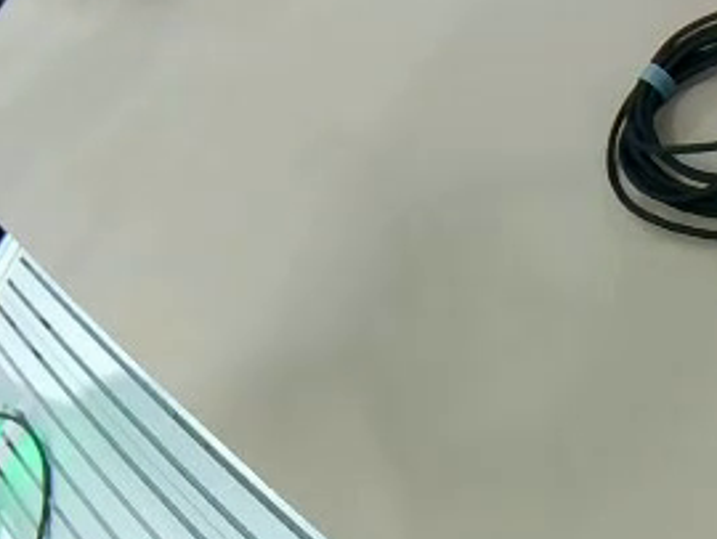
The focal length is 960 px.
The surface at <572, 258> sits 49.7 centimeters from the camera.
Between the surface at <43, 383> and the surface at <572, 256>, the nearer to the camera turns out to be the surface at <572, 256>.
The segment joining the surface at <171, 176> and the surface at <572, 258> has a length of 35.3 centimeters.
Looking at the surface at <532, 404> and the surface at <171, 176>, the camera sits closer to the surface at <532, 404>.
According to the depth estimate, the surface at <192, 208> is 69.8 centimeters from the camera.
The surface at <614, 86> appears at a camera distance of 53.1 centimeters.
